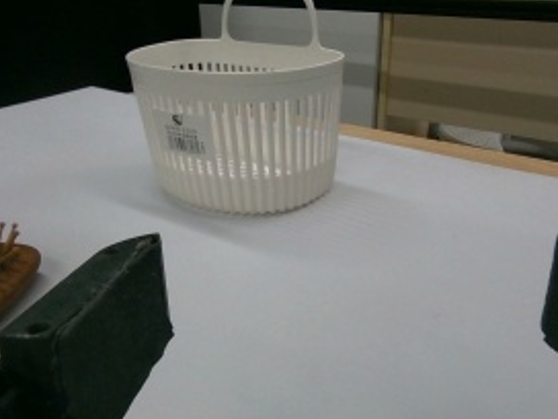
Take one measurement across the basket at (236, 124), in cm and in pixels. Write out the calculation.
Real span: about 14.1 cm
Edges: (145, 126), (341, 74)
Span in the image = sqrt((341 - 145)^2 + (126 - 74)^2) = 203 px
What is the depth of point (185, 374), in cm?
19.5
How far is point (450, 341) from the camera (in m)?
0.213
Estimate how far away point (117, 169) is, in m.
0.395
